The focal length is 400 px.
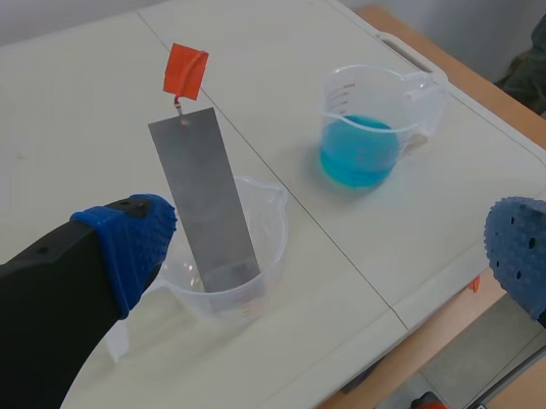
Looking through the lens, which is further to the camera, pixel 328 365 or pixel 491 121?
pixel 491 121

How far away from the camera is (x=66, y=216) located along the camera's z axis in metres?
0.36

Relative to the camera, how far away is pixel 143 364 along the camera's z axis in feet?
0.96

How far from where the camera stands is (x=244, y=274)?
0.31m

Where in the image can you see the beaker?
(235,300)

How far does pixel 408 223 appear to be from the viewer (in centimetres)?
36.6

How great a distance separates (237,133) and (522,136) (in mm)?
317

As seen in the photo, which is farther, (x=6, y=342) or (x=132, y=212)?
(x=132, y=212)

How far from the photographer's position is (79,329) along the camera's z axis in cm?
8.3

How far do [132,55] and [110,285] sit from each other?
0.48 metres

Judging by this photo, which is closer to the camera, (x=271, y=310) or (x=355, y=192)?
(x=271, y=310)

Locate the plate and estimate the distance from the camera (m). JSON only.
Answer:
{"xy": [206, 203], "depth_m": 0.285}

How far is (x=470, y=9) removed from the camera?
118.0cm

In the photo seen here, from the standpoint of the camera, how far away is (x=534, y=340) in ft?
3.83

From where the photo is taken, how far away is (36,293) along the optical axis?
0.07m

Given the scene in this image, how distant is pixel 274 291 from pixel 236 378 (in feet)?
0.24

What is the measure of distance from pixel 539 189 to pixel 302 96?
27.1 centimetres

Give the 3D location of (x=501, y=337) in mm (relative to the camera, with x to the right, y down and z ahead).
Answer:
(692, 403, 1176)

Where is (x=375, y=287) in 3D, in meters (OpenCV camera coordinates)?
(0.085, 0.068, 0.329)
